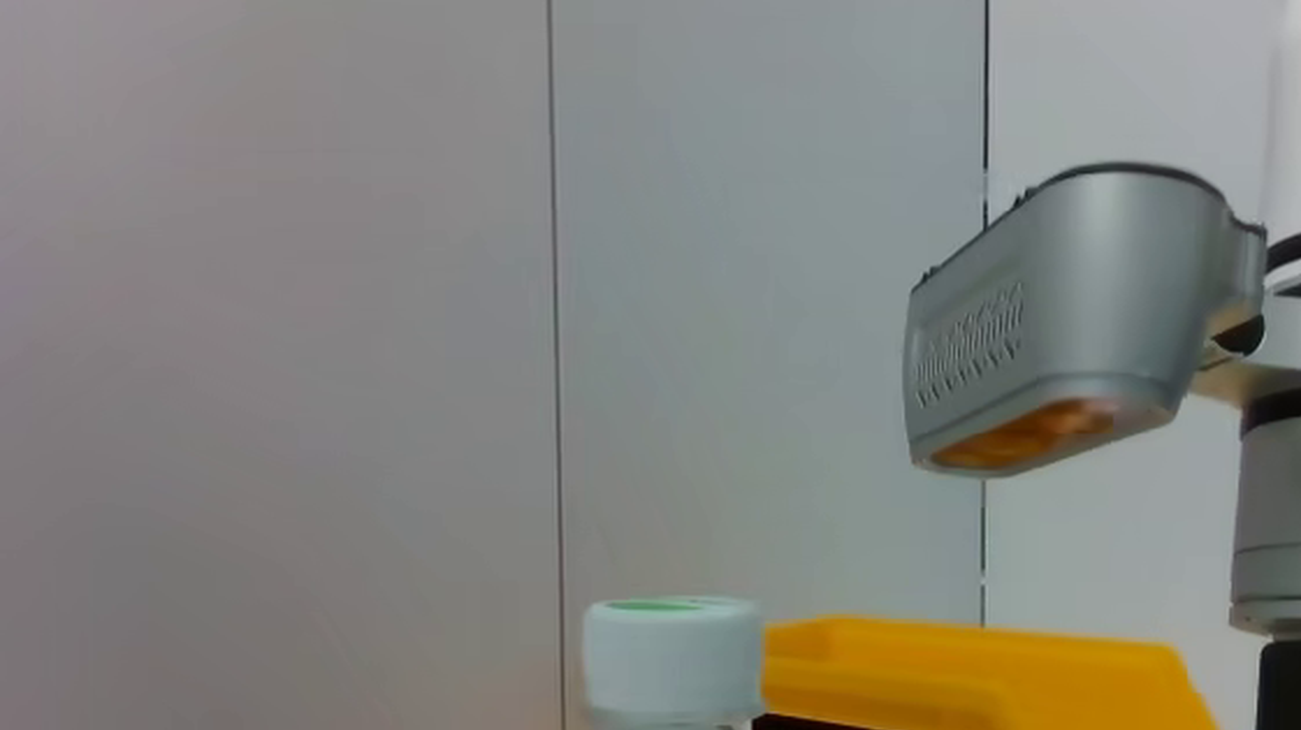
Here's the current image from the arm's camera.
Width of the bottle cap located at (662, 659) please. Measure in mm. Answer in JSON.
=> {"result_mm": 21}
How long would the bottle cap located at (662, 659) be if I held it up to a ruler? Measure in mm. Answer in JSON.
=> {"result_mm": 30}
what depth is the bottle cap located at (662, 659) at
Measure in mm. Answer in JSON.
=> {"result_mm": 232}
